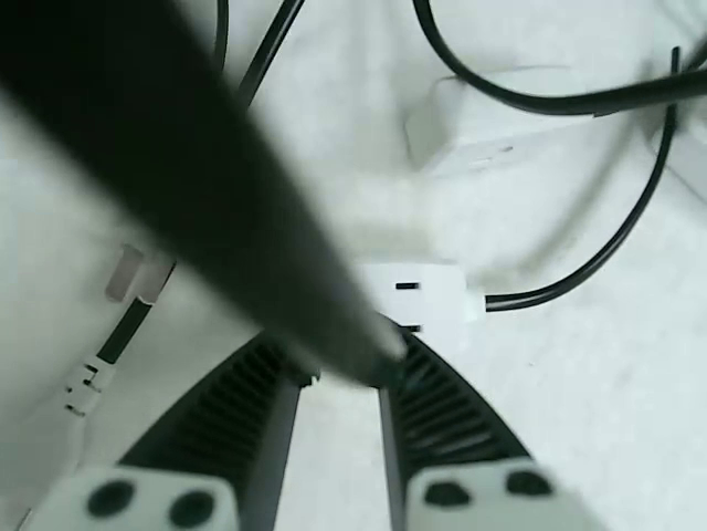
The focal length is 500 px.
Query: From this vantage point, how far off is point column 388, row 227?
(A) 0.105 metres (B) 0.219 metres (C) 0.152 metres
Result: (C) 0.152 metres
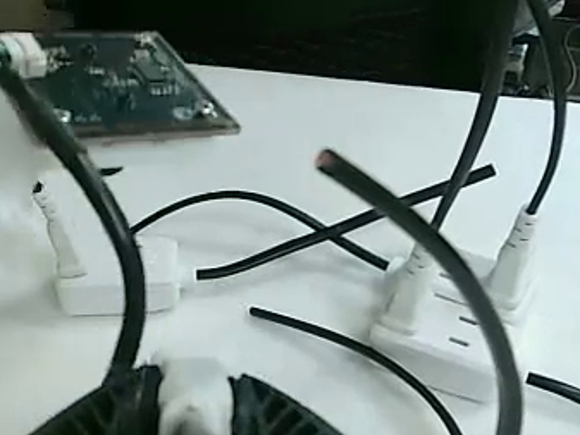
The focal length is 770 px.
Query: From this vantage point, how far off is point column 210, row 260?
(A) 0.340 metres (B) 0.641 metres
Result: (A) 0.340 metres
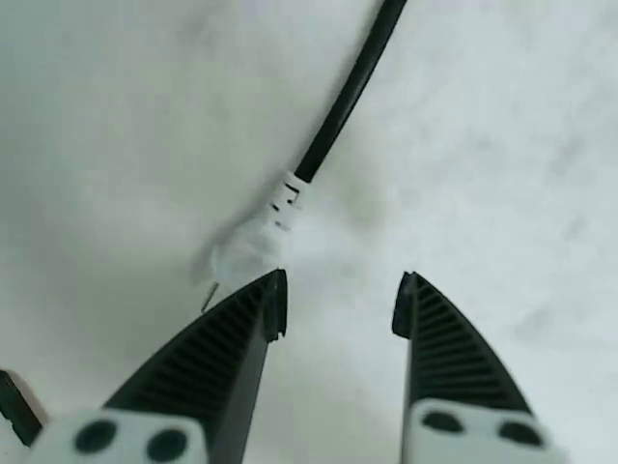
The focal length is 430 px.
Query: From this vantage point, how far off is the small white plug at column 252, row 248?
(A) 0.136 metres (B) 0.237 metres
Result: (A) 0.136 metres
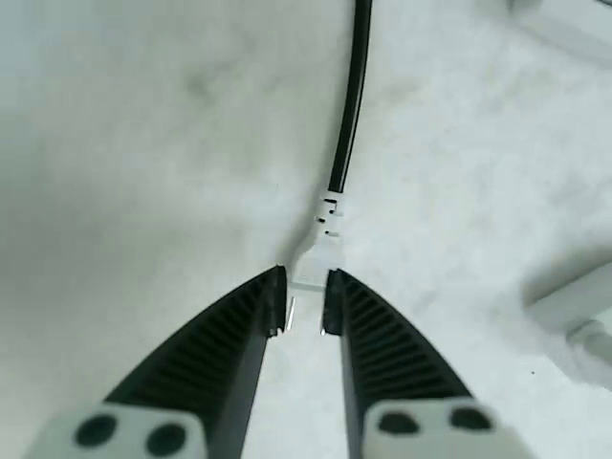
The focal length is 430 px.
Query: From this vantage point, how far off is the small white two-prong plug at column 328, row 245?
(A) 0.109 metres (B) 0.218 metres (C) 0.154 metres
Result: (C) 0.154 metres
